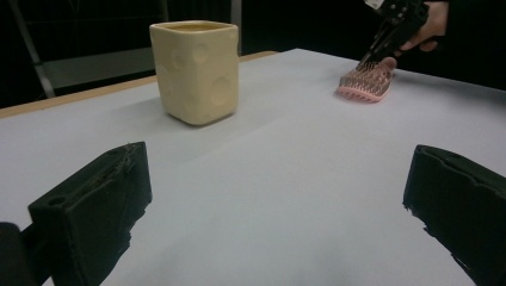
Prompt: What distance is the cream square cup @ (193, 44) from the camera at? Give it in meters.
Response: 0.262 m

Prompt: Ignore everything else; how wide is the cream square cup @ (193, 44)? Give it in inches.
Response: 3.8 in

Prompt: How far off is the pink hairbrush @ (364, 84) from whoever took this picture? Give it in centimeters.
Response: 40.9 cm

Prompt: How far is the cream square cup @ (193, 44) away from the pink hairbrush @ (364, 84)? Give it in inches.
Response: 11.0 in

